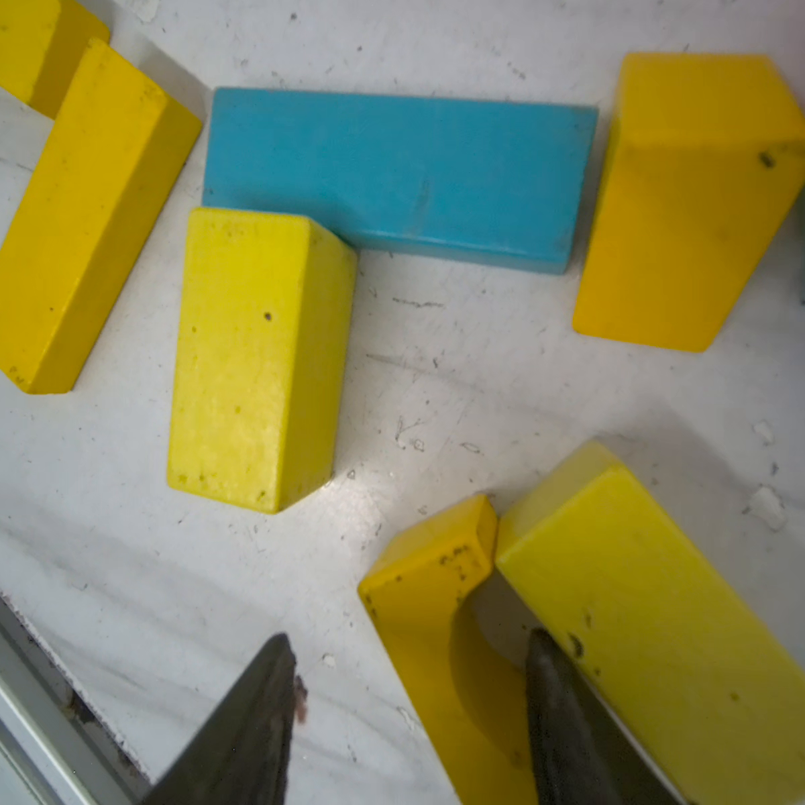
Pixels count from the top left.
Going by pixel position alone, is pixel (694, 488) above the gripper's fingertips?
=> Yes.
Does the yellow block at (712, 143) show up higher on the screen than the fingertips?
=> Yes.
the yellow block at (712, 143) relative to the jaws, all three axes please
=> 0.049 m to the right, 0.090 m up and 0.021 m forward to get there.
